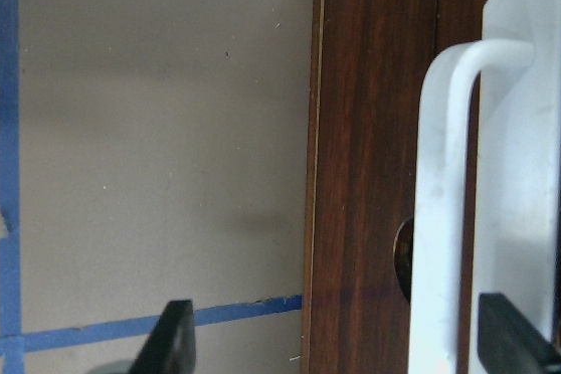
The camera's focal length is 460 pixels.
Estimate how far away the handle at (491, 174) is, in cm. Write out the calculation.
Actual span ~ 3.8 cm
Opposite edges: (417, 171), (558, 178)
Apparent span = sqrt((558 - 417)**2 + (178 - 171)**2) = 141 px
Depth = focal length * actual span / apparent span = 460 * 3.8 / 141 = 12.4 cm
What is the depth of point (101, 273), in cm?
24.6
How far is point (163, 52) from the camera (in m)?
0.252
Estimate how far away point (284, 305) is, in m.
0.291
